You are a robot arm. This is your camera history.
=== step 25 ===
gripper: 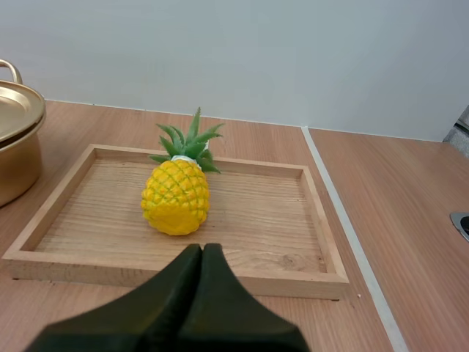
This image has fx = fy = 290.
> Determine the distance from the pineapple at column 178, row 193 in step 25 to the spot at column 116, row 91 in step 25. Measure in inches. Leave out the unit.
11.6
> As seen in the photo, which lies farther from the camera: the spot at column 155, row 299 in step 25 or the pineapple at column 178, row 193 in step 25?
pineapple at column 178, row 193 in step 25
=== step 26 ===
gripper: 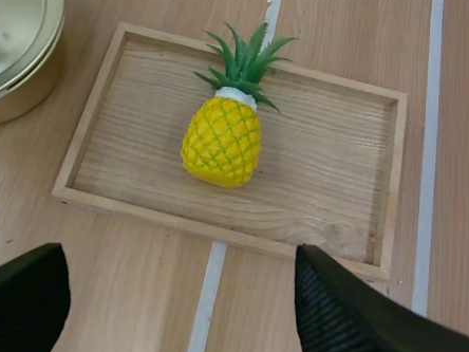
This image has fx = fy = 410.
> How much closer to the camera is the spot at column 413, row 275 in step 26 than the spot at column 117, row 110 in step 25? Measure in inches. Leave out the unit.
4.2
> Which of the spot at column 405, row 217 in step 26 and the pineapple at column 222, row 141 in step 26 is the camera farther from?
spot at column 405, row 217 in step 26
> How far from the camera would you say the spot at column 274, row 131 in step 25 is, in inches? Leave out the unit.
18.0
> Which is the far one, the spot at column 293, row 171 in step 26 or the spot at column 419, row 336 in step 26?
spot at column 293, row 171 in step 26
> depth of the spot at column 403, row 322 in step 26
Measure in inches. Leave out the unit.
2.9
